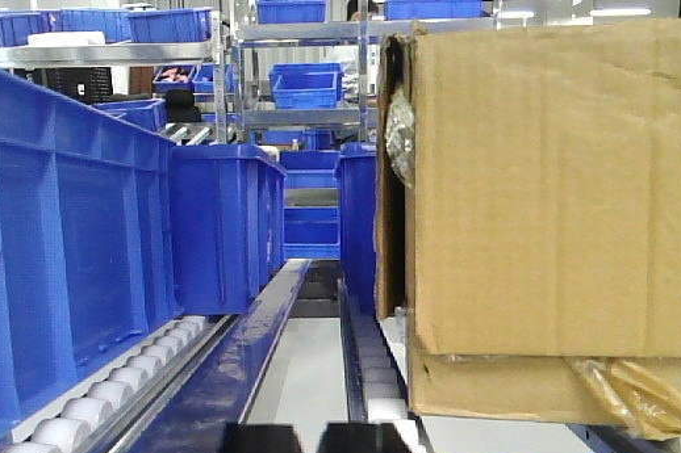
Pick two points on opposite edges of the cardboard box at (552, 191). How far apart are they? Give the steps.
Actual size ≈ 19.5 cm
Edge pixels: (552, 28), (552, 422)
Size in pixels = 422 - 28 = 394 px
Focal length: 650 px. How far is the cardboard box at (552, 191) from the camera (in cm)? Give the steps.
Depth = focal length × actual size / size in pixels = 650 × 19.5 / 394 = 32.2 cm
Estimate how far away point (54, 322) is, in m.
0.354
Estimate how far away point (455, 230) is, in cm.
32.0
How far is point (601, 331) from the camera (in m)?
0.317
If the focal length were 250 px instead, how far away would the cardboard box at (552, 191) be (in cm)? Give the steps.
Depth = focal length × actual size / size in pixels = 250 × 19.5 / 394 = 12.4 cm
